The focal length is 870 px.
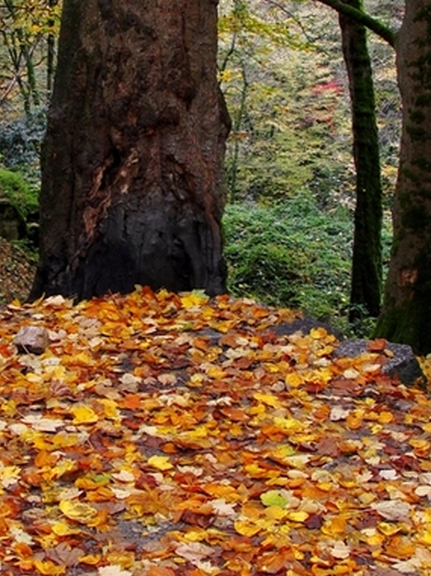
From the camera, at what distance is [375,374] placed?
15.7 ft

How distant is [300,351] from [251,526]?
1856mm

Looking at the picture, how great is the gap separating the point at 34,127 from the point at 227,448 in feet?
53.5

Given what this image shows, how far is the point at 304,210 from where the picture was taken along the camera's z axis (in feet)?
67.8

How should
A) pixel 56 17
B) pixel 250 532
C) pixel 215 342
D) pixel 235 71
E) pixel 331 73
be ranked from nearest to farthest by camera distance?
pixel 250 532
pixel 215 342
pixel 56 17
pixel 235 71
pixel 331 73

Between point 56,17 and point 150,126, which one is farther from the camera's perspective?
point 56,17

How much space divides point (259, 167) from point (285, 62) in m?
3.00

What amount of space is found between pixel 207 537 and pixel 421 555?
732 mm

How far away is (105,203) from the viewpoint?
18.5 ft

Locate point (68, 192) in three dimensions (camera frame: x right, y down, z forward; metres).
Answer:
(-0.98, -0.63, 5.71)

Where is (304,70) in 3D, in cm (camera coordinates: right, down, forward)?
(253, -617, 2446)

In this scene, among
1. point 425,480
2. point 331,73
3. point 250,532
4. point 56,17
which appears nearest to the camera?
point 250,532

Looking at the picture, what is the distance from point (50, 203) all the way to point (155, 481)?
2.80 metres

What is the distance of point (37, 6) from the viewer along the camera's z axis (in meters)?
11.4

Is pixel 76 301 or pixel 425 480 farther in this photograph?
pixel 76 301

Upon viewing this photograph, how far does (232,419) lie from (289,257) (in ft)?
35.6

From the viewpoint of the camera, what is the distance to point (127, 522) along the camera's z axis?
3202 mm

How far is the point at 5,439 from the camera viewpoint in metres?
3.72

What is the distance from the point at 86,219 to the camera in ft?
18.6

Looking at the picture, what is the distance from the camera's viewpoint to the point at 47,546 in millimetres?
2945

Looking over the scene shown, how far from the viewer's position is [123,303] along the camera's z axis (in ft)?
17.9

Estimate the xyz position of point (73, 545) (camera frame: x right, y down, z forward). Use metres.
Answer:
(-0.48, 0.87, 3.00)
